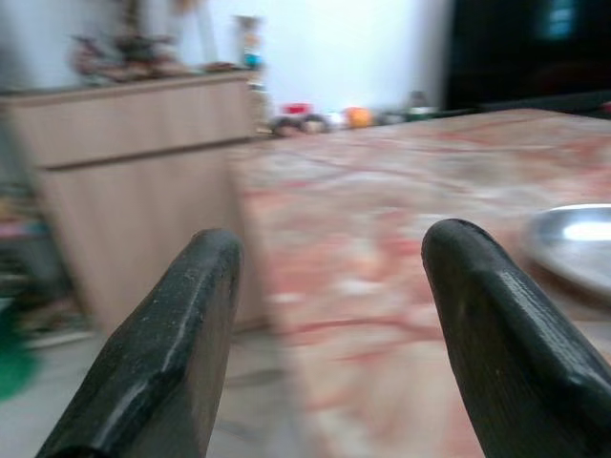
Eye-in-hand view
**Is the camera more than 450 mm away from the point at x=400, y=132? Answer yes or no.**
Yes.

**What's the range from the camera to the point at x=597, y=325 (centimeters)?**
29.4 cm.

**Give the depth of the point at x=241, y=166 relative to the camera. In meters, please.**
0.814 m.

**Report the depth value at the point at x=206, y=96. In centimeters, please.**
98.6 cm.

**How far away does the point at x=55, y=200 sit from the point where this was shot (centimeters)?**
101.1 cm.

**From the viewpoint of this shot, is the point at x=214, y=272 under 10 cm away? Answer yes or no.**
Yes.

